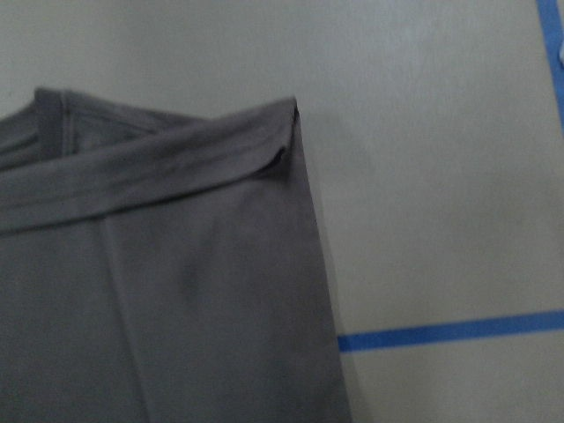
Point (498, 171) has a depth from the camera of 21.3 cm.
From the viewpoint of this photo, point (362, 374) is 22.0 cm away.
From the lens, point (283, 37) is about 23.7 cm away.
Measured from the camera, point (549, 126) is 21.0 cm away.
